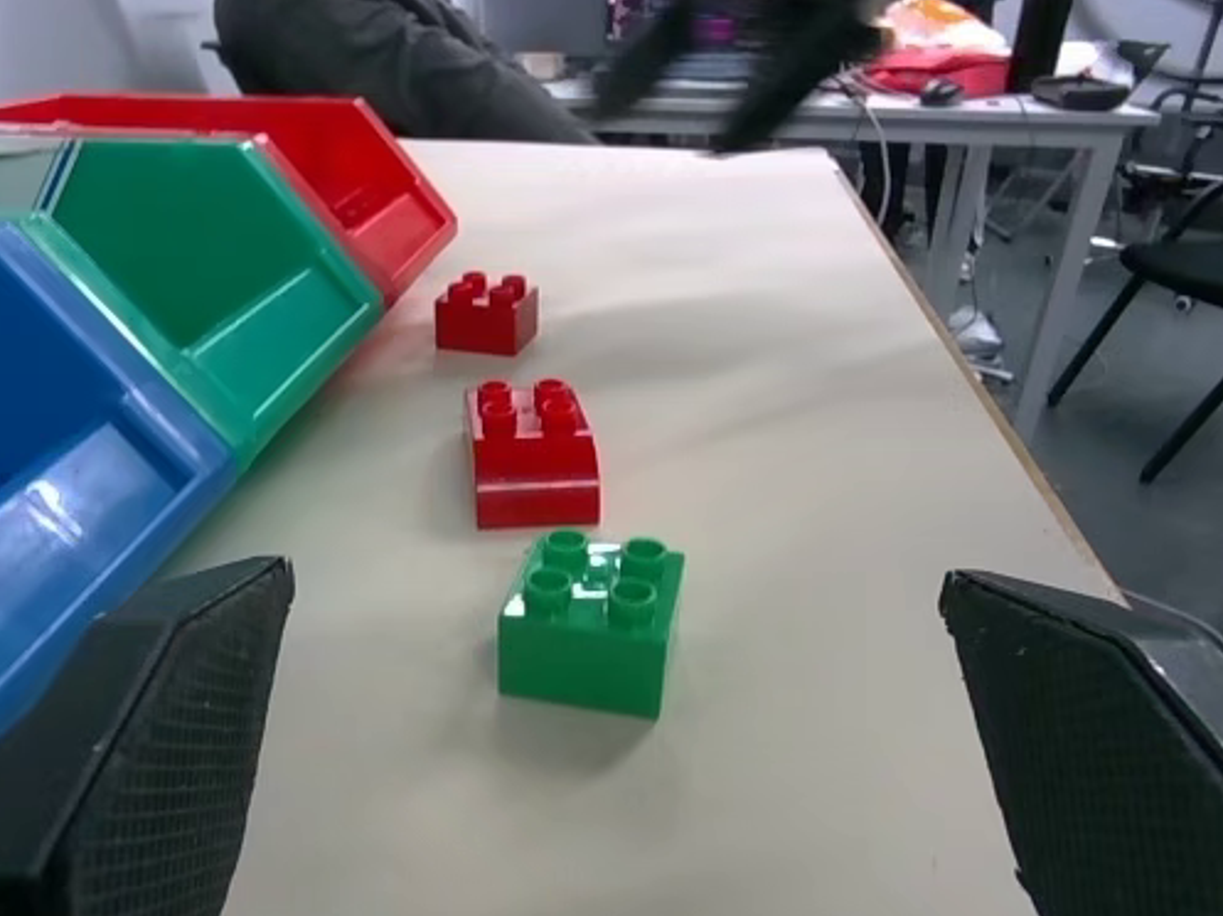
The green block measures 0.032 metres across.
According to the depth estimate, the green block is 0.184 metres from the camera.
